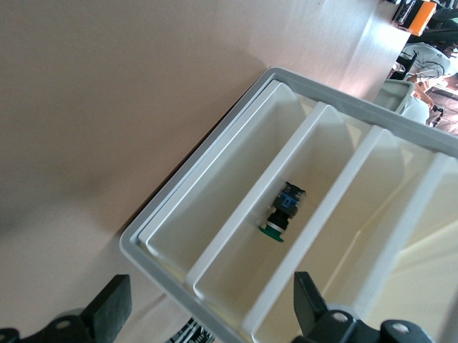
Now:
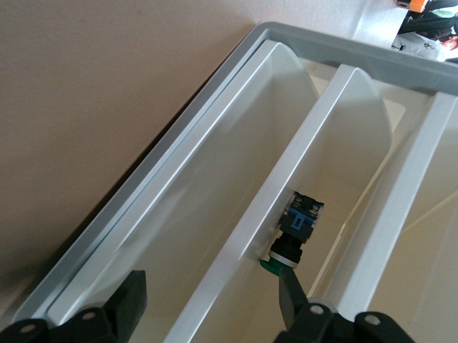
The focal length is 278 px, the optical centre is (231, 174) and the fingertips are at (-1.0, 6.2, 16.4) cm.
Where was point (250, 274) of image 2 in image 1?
[252, 236]
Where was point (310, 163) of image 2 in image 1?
[297, 163]
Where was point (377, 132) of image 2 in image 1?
[343, 145]
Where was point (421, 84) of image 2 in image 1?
[366, 118]
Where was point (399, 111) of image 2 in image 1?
[357, 133]
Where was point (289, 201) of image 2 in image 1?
[282, 187]
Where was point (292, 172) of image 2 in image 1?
[278, 171]
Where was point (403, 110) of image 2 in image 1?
[359, 132]
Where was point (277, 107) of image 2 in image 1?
[279, 122]
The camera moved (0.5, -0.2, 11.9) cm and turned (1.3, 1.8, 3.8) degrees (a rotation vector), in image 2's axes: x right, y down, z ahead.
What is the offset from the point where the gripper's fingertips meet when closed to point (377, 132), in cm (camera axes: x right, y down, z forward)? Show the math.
In image 1: (343, 145)
Lens distortion: small
With the camera's turn undone = (343, 145) rotated by (-1.3, -1.8, -3.8) degrees = (331, 145)
Shift in x = 331 − 377 = -46 px
Pixels from centre = 331 − 231 = 100 px
Depth = (focal length × move right − pixels from centre × move ahead) ÷ shift = (278 × 0.5 − 100 × 11.9) ÷ (-46) = (139 − 1190) ÷ (-46) = -1051 ÷ (-46) = 22.8 cm
Right of the camera = (x − centre x) × depth ÷ focal length = (377 − 231) × 22.8 ÷ 278 = 12.0 cm
Down from the camera = (y − centre y) × depth ÷ focal length = (132 − 174) × 22.8 ÷ 278 = -3.4 cm
Offset = (right, down, depth) − fingertips = (12.0, -3.4, 22.8) − (-1.0, 6.2, 16.4) = (13.0, -9.6, 6.4) cm
Is that point where the fingertips would close? no
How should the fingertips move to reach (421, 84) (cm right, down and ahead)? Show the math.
In image 1: (366, 118)
Lens distortion: small
With the camera's turn undone = (366, 118) rotated by (-1.3, -1.8, -3.8) degrees = (351, 117)
Shift in x = 351 − 421 = -70 px
Pixels from centre = 351 − 231 = 120 px
Depth = (focal length × move right − pixels from centre × move ahead) ÷ shift = (278 × 0.5 − 120 × 11.9) ÷ (-70) = (139 − 1428) ÷ (-70) = -1289 ÷ (-70) = 18.4 cm
Right of the camera = (x − centre x) × depth ÷ focal length = (421 − 231) × 18.4 ÷ 278 = 12.6 cm
Down from the camera = (y − centre y) × depth ÷ focal length = (84 − 174) × 18.4 ÷ 278 = -6.0 cm
Offset = (right, down, depth) − fingertips = (12.6, -6.0, 18.4) − (-1.0, 6.2, 16.4) = (13.6, -12.2, 2.0) cm
Is that point where the fingertips would close? no
